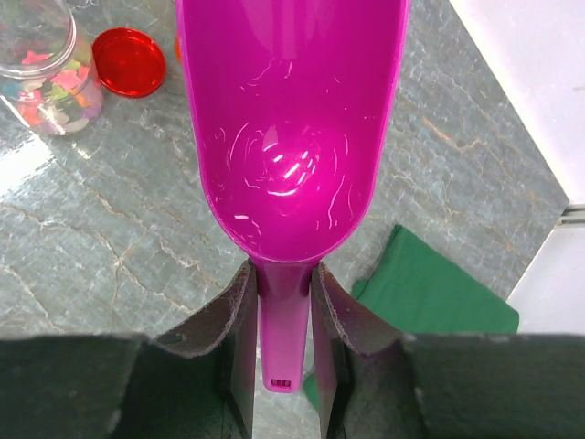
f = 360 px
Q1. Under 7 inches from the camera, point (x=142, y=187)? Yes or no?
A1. No

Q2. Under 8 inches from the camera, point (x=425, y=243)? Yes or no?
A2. No

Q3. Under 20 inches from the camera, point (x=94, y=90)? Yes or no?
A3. Yes

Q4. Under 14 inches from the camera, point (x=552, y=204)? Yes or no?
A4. No

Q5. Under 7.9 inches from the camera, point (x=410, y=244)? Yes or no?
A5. No

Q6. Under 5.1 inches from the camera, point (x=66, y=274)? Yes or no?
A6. No

